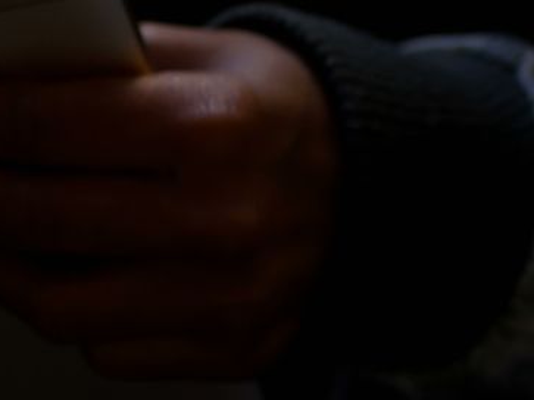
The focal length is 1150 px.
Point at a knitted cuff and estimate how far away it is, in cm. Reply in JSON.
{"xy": [412, 193], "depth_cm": 26.6}
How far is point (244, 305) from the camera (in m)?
0.248
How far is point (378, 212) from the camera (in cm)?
26.0
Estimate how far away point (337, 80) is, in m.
0.260
